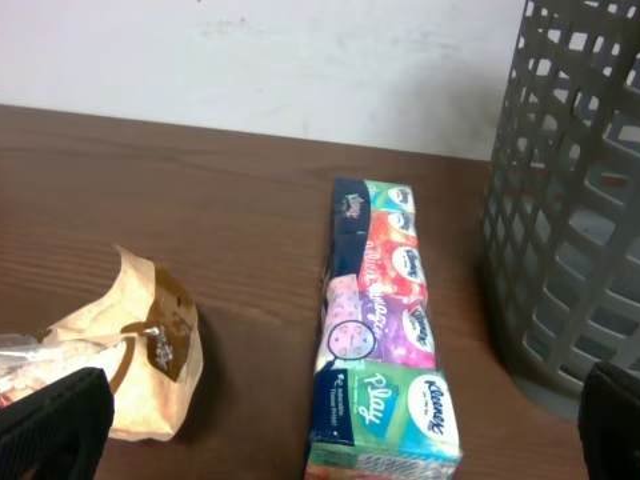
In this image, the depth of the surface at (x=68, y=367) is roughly 0.229 metres.
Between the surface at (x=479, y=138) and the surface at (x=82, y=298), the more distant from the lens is the surface at (x=479, y=138).
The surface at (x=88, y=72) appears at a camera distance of 0.593 metres.
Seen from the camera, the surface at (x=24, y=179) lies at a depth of 0.463 metres.
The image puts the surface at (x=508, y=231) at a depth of 0.310 metres.
